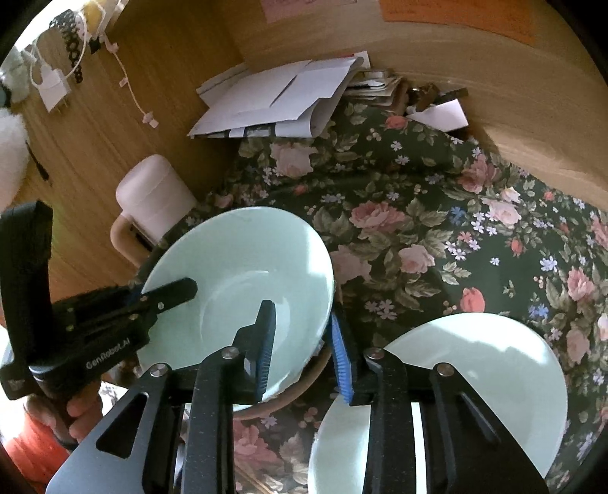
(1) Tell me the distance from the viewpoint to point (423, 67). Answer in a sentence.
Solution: The photo places point (423, 67) at a depth of 20.5 cm.
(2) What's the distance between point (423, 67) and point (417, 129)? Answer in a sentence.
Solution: Between point (423, 67) and point (417, 129), the distance is 12.7 cm.
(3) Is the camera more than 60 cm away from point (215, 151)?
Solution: no
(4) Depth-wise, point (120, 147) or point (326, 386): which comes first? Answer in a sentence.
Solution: Of point (326, 386) and point (120, 147), the one nearer the lens is point (326, 386).
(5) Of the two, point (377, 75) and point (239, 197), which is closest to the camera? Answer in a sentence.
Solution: Between point (377, 75) and point (239, 197), the lens is nearest to point (377, 75).
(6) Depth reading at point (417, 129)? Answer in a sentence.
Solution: In camera coordinates, point (417, 129) has a depth of 19.4 cm.
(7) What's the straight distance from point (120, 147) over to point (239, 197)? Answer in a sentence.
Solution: distance from point (120, 147) to point (239, 197) is roughly 19.2 cm
